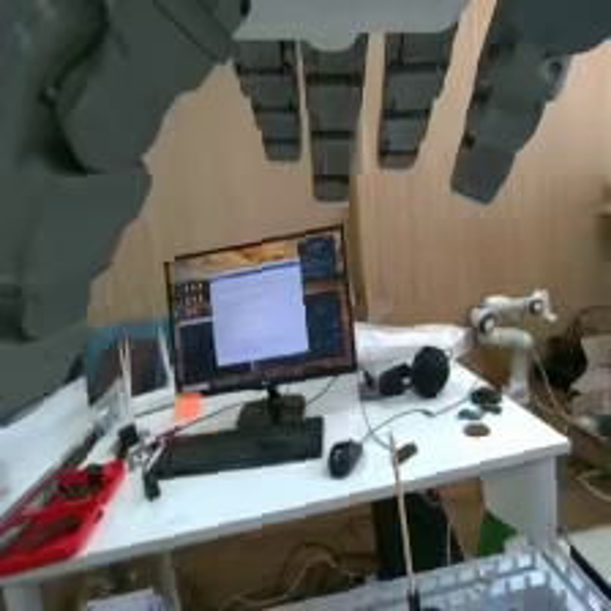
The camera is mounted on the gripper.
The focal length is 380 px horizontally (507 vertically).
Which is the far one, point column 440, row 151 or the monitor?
Point column 440, row 151

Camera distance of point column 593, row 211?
2.65 m

